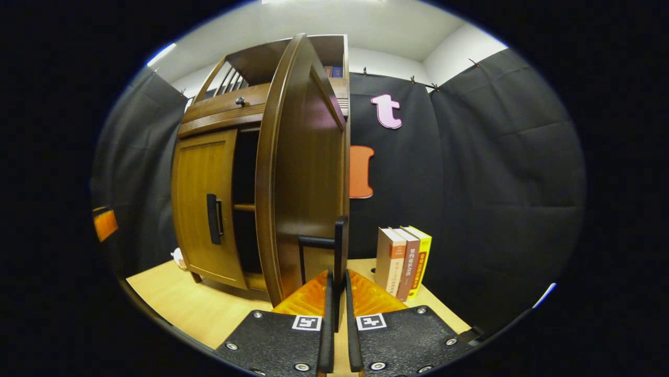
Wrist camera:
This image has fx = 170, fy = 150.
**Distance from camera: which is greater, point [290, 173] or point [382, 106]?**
point [382, 106]

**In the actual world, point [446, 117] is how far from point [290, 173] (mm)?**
1200 millimetres

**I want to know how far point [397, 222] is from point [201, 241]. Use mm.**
971 millimetres

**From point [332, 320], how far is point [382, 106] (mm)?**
1162 millimetres

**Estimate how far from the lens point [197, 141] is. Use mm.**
360 millimetres

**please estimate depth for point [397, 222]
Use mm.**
945 millimetres

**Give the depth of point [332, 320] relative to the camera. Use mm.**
69 millimetres

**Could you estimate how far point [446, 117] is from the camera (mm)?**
850 millimetres

